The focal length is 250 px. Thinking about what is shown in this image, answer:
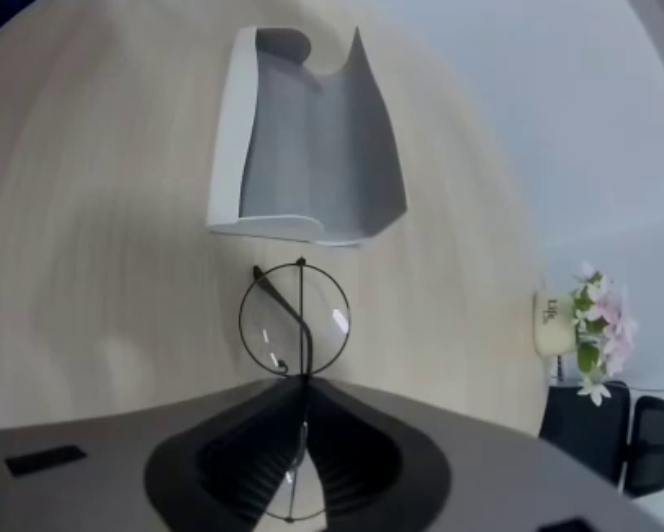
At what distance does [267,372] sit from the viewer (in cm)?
12.2

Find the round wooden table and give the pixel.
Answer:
(71, 164)

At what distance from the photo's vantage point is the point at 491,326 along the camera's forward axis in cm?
27.6

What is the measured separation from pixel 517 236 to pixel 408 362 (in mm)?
383

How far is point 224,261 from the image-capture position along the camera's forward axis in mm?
118

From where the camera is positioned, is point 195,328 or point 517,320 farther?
point 517,320

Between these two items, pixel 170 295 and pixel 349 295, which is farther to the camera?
pixel 349 295

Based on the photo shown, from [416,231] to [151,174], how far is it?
7.86 inches

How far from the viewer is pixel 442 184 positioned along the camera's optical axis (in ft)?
0.85

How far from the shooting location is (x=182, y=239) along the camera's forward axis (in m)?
0.11

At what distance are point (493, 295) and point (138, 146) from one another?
37.5cm

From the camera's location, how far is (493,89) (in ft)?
2.12

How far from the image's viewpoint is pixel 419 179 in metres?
0.23

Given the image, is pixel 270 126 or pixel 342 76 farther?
pixel 342 76

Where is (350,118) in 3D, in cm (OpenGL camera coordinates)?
(1.7, 11.9, -18.3)

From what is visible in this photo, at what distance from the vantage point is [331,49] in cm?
20.2

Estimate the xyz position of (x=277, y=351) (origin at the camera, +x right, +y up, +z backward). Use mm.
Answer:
(-29, -46, -127)

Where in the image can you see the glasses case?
(308, 139)

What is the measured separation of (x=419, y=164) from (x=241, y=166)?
0.641 feet
